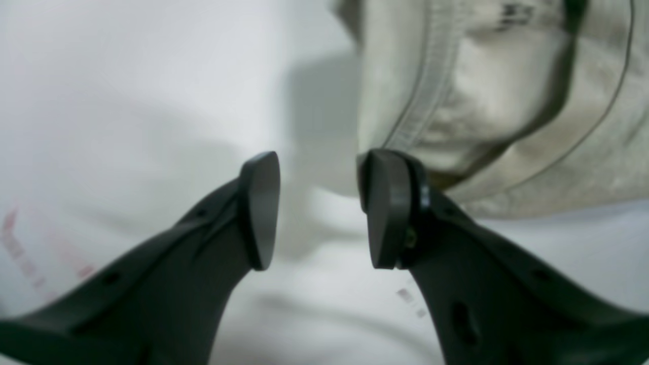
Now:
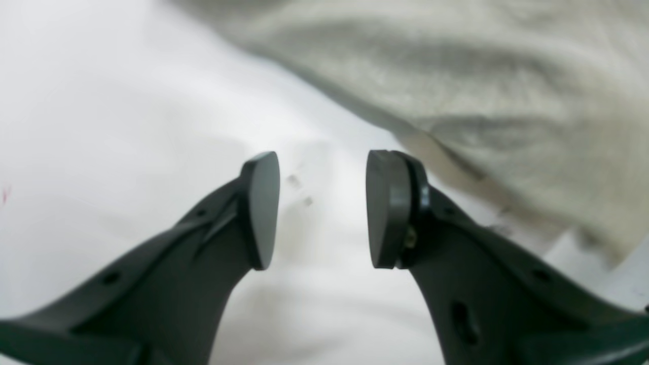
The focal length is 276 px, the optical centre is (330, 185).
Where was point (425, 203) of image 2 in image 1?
on the gripper
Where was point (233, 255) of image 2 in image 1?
on the gripper
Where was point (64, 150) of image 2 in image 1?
hidden
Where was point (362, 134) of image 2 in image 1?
hidden
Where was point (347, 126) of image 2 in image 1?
hidden
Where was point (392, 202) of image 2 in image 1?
on the gripper
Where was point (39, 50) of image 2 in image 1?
[140, 170]
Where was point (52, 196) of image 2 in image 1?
hidden
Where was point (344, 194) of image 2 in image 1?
hidden
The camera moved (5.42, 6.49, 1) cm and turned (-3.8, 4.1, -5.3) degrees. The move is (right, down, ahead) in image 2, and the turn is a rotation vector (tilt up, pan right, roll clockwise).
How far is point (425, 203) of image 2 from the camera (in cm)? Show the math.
Match in image 1: it moves with the camera, so can't triangulate
Depth by eye ≈ 8.1 cm
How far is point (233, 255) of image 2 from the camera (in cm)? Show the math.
Match in image 1: it moves with the camera, so can't triangulate
Depth by eye ≈ 8.8 cm
